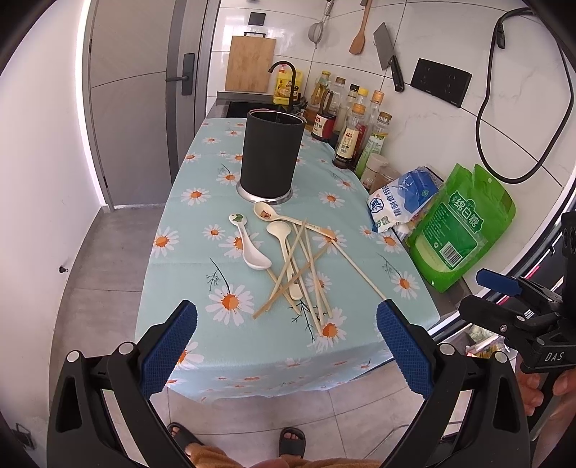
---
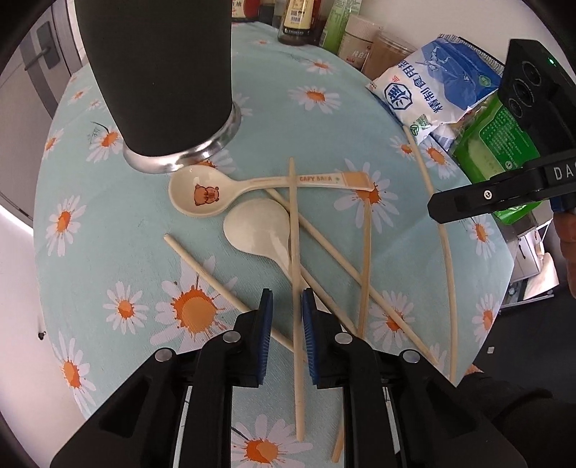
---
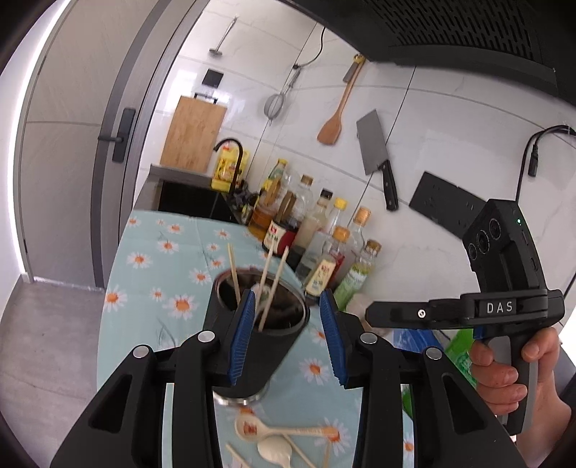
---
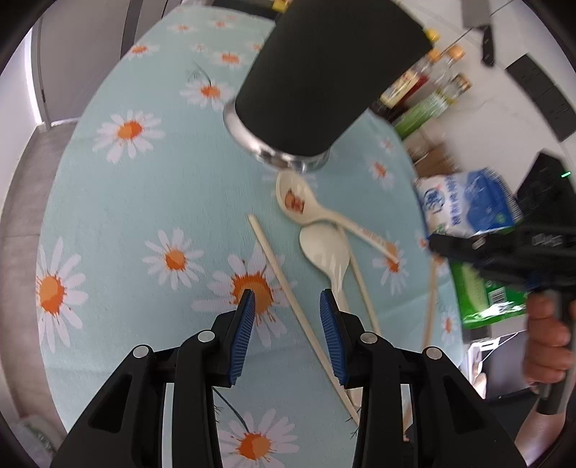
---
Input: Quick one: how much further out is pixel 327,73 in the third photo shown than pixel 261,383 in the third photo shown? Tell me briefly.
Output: 0.469 m behind.
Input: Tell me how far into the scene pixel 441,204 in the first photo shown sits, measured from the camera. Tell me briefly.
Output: Roughly 0.344 m from the viewpoint.
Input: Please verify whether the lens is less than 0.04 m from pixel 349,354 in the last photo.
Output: no
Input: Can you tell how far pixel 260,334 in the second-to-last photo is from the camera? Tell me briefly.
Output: 0.179 m or so.
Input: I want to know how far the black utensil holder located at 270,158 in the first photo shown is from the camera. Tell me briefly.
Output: It's roughly 0.368 m from the lens.
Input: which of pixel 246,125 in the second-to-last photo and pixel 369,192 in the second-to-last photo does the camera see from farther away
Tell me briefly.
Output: Pixel 246,125 in the second-to-last photo is farther.
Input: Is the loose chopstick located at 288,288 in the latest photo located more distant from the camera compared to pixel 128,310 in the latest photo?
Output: yes
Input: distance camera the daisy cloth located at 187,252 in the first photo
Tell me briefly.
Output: I'd estimate 0.314 m.
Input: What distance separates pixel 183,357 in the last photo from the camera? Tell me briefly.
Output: About 0.062 m from the camera.
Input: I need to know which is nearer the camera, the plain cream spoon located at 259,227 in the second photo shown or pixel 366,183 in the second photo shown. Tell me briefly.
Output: That's the plain cream spoon located at 259,227 in the second photo shown.
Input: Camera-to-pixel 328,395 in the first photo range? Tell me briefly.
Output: That's 0.924 m.
